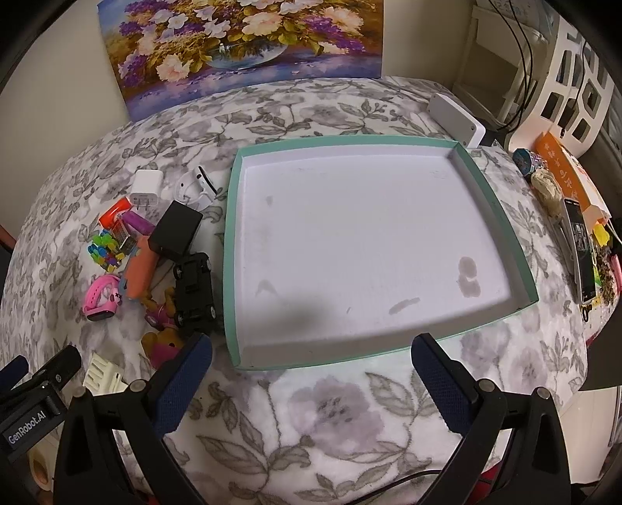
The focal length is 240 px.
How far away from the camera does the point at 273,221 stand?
22.9 cm

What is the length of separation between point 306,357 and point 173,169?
11.82 inches

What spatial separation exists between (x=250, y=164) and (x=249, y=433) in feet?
0.910

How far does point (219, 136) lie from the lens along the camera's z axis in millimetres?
301

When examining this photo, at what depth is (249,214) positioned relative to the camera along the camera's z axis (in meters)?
0.234

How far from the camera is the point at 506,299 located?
18.6 centimetres

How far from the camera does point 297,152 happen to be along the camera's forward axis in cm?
25.5

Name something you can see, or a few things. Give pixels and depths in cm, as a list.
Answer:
- tray (229, 272): 18.6 cm

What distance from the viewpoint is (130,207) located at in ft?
0.827

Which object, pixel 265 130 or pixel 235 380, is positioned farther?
pixel 265 130

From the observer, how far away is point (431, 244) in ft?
0.699

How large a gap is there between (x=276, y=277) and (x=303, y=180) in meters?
0.116

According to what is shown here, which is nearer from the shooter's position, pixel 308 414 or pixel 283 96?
pixel 308 414

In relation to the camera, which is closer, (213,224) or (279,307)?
(279,307)

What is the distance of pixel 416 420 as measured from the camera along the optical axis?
0.150m

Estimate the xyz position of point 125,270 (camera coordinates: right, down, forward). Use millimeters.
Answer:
(-194, 4, 197)

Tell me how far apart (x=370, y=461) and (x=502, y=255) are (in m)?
0.247

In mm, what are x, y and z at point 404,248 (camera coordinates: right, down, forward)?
(89, -17, 213)
